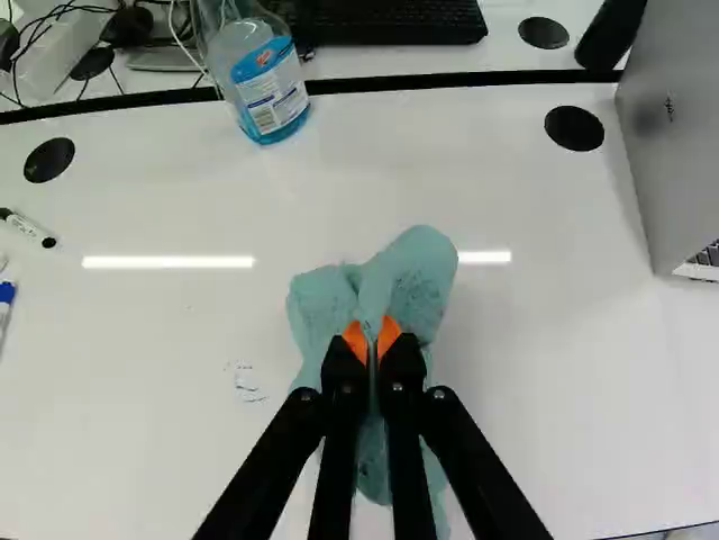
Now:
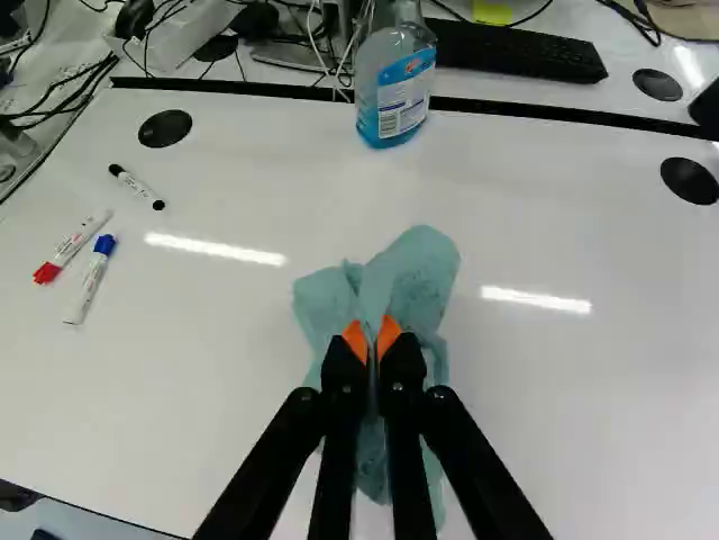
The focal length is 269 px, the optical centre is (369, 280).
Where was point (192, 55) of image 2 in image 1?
[69, 76]
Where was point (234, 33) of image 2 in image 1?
[107, 44]
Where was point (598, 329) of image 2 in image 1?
[484, 290]
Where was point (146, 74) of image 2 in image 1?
[20, 106]
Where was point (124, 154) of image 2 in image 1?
[10, 196]
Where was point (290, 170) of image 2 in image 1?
[179, 182]
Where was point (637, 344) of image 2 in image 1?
[521, 298]
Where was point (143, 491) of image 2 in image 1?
[78, 517]
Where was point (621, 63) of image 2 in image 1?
[507, 15]
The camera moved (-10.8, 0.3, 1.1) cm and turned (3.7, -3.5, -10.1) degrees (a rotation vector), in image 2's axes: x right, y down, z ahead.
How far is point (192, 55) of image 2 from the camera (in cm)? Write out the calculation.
Same point in image 1: (69, 76)
Lens distortion: too large to triangulate
Estimated depth ≈ 51.0 cm
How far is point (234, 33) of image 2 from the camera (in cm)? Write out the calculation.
Same point in image 1: (107, 44)
Lens distortion: too large to triangulate
Estimated depth ≈ 52.2 cm
